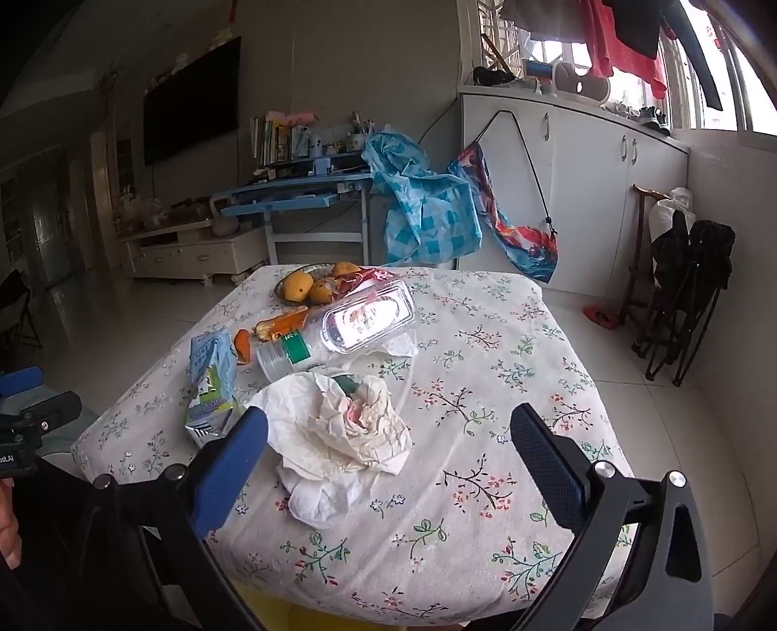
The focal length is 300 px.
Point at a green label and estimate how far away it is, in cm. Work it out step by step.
Pixel: (295, 347)
Opposite edges: (288, 333), (302, 361)
Apparent size = √((302 - 288)² + (361 - 333)²) = 31 px
True size ≈ 3.0 cm
Depth = focal length × true size / apparent size = 300 × 3.0 / 31 = 29.0 cm
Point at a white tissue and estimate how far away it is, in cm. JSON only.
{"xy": [335, 452], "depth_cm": 19.4}
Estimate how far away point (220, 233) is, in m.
1.486
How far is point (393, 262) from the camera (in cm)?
118.1
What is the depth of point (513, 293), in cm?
45.0
